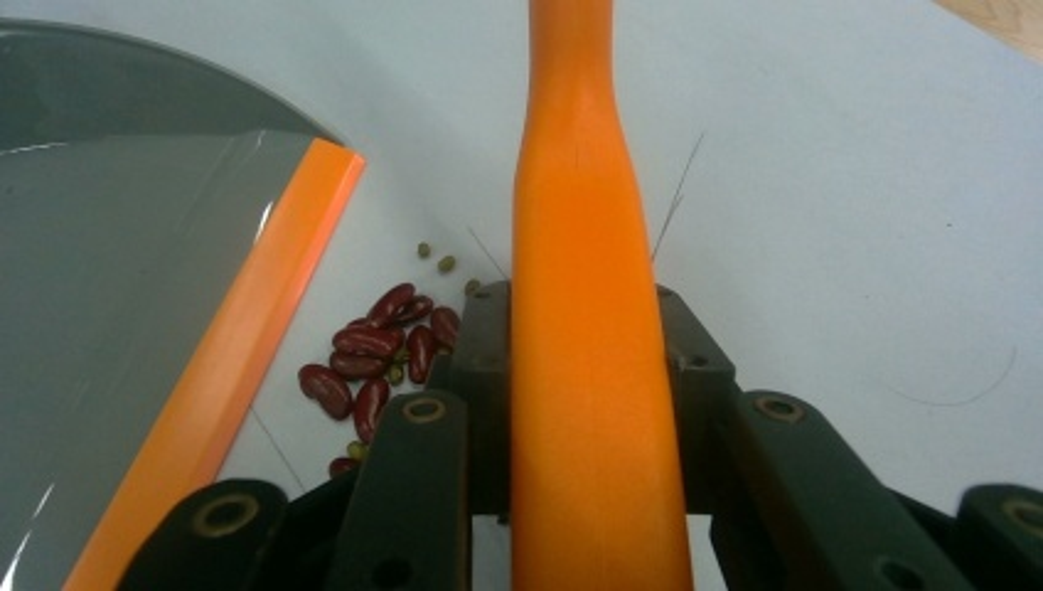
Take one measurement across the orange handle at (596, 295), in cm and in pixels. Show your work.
Physical size ≈ 2.2 cm
Opposite edges: (512, 295), (655, 295)
Size in the image = 655 - 512 = 143 px
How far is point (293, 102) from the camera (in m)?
0.183
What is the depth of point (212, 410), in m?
0.135
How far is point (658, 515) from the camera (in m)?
0.066
